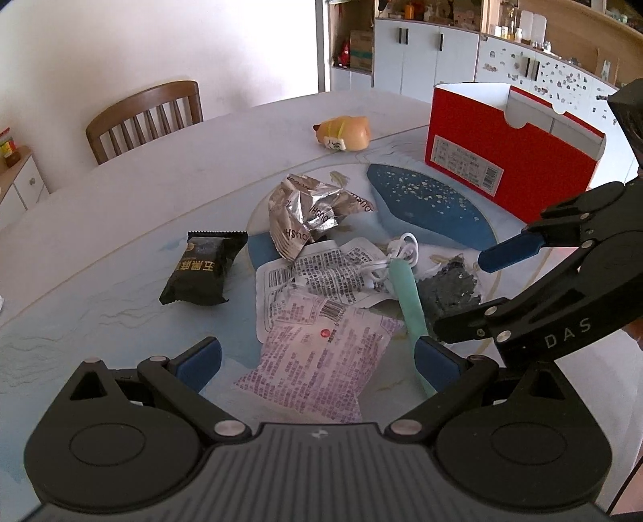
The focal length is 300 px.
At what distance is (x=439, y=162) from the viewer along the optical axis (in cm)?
33.8

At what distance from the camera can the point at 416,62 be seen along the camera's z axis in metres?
1.869

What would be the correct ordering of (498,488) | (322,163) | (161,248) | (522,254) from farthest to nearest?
(322,163) → (161,248) → (522,254) → (498,488)

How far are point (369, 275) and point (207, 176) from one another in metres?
0.255

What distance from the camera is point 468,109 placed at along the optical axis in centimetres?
26.5

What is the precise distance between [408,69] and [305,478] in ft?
8.656

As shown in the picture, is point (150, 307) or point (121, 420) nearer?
point (121, 420)

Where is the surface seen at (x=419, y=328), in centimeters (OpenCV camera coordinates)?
(6.2, 3.8, 17.6)

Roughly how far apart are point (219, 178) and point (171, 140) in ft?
0.710

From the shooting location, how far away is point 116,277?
235 mm

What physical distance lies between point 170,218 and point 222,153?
6.07 inches

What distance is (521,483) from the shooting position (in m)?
0.035

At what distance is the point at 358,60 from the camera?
7.590ft

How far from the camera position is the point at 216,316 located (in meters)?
0.206

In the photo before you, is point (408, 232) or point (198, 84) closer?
point (408, 232)

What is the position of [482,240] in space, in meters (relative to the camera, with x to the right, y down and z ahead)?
(0.156, -0.026, 0.255)

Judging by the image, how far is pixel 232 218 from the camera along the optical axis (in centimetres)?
28.6

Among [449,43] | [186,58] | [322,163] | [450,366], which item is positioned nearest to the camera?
[450,366]

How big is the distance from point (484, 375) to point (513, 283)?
7.13 inches

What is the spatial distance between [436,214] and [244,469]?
285 millimetres

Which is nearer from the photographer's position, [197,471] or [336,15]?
[197,471]

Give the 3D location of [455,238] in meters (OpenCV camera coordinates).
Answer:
(0.125, -0.027, 0.256)

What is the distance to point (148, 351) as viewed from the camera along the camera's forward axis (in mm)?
185
